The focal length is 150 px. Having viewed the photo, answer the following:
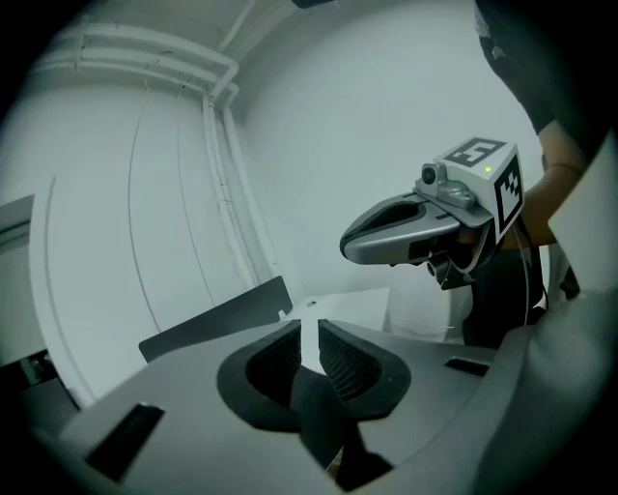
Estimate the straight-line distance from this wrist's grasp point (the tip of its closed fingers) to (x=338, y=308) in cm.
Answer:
73.6

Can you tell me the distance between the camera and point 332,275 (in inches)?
37.55

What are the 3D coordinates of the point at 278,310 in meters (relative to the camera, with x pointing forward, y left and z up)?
(0.901, 0.210, -0.421)

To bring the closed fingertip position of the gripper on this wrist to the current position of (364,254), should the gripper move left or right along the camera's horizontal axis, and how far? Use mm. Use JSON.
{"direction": "right", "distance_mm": 41}

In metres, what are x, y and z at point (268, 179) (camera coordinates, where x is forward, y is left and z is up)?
(1.062, 0.327, 0.532)

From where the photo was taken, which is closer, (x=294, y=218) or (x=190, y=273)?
(x=190, y=273)

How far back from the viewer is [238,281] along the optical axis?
3.006ft

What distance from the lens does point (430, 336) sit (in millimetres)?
678

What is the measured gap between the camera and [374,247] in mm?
122

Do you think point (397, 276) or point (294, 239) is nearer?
point (397, 276)

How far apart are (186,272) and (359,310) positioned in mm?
962

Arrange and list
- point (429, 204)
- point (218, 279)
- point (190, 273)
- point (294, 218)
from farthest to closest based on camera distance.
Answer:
1. point (294, 218)
2. point (218, 279)
3. point (190, 273)
4. point (429, 204)

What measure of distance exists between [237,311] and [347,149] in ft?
3.639

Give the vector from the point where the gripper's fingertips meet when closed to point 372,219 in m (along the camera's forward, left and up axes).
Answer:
(0.031, -0.055, 0.081)

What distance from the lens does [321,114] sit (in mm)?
772

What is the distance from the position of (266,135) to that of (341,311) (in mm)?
1406

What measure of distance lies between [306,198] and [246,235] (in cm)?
50.7

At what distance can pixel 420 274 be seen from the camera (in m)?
0.697

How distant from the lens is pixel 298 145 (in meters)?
0.898

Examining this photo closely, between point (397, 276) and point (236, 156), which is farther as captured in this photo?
point (236, 156)

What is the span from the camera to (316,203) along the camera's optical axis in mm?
917

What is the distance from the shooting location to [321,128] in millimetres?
797

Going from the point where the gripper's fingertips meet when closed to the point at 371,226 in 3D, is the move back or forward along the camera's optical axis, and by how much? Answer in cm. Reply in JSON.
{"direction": "forward", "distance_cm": 3.2}

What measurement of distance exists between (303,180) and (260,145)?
0.587 metres

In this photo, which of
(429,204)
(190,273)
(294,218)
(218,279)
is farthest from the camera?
(294,218)

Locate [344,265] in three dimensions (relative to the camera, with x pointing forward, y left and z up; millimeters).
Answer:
(904, -214, -118)

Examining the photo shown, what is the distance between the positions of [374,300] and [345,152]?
2.811 ft
